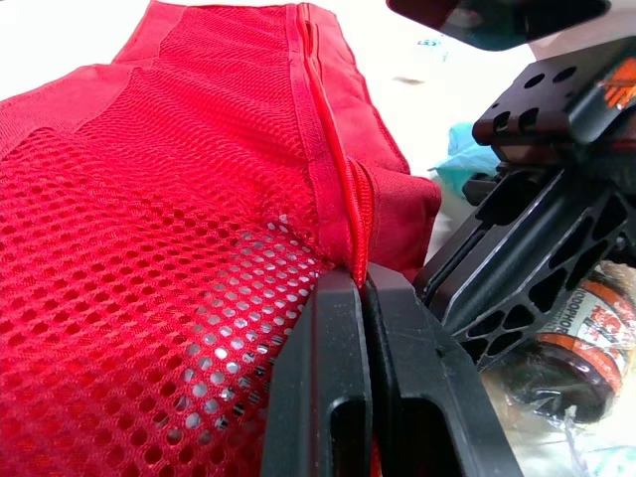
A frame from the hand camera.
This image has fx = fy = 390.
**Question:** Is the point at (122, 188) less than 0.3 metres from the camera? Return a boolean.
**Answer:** true

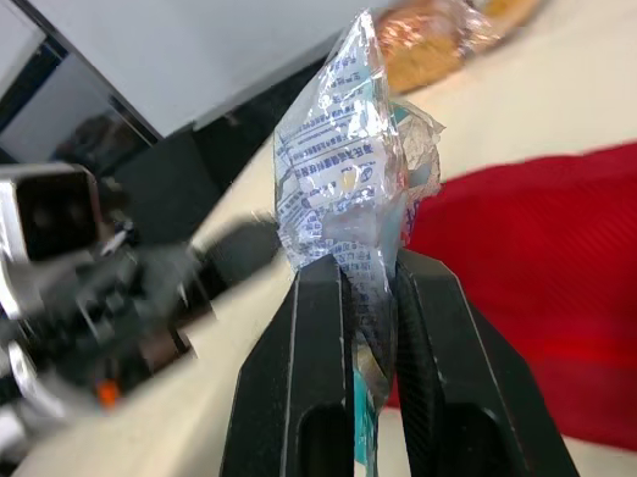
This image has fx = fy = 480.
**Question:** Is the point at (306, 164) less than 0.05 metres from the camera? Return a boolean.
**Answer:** false

